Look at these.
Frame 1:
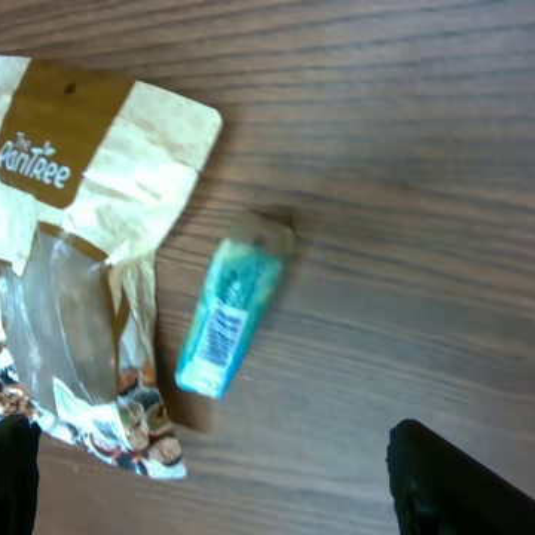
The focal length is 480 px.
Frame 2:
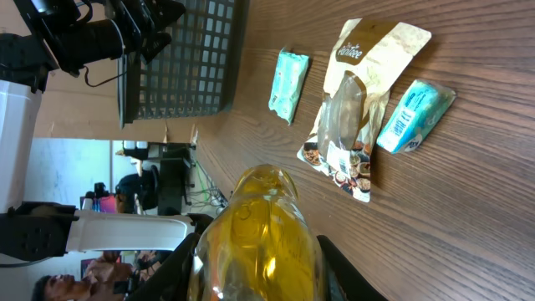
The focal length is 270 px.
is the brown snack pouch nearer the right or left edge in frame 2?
Right
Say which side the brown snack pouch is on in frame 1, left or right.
Left
